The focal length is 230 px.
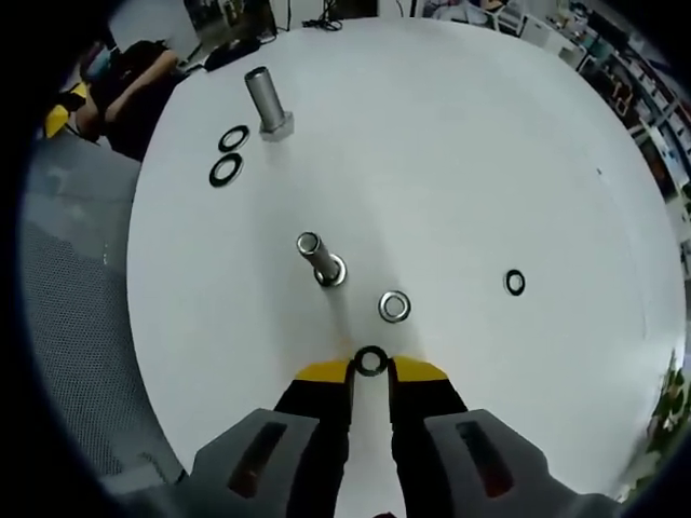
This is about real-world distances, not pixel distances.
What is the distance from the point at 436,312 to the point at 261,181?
0.16 metres

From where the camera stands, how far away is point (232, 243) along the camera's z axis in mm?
148

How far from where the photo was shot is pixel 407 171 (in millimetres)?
159

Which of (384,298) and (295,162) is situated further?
(295,162)

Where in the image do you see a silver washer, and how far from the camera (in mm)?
(394, 307), 135 mm

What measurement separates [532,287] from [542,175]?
0.12 metres

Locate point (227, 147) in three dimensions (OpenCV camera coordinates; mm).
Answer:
(-128, -105, 172)

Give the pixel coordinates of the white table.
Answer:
(464, 131)

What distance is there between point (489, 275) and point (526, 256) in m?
0.04

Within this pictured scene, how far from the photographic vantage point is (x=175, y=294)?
13.9 centimetres

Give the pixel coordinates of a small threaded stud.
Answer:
(321, 257)

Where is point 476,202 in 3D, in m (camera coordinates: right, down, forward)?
(0.086, -0.041, 0.152)

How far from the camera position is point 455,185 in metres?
0.16

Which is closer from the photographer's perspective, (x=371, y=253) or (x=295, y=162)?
(x=371, y=253)

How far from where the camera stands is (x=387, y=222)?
149 mm

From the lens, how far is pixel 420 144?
0.17 meters

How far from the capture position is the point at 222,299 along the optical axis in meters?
0.14

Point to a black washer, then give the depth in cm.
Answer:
[370,360], 12.7 cm

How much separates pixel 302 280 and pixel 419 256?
0.247 ft

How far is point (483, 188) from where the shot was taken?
0.16m
